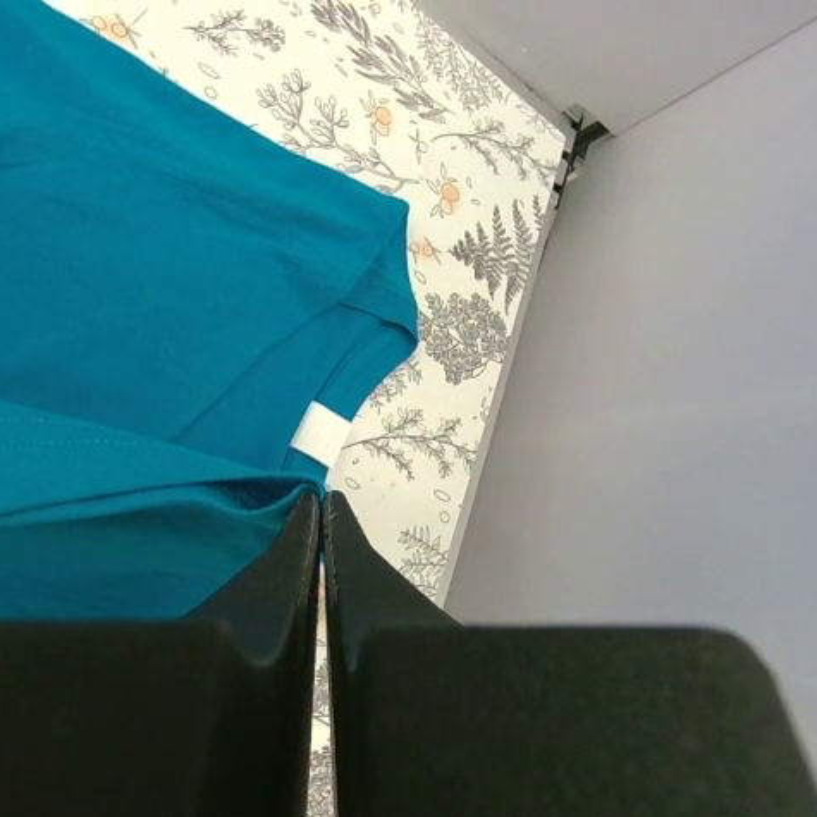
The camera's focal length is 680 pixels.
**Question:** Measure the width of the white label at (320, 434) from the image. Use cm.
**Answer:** About 2.4 centimeters.

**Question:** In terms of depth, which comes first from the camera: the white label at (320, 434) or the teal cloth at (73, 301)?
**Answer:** Pretty sure it's the teal cloth.

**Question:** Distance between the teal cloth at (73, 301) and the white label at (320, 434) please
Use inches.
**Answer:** ~4.9 inches

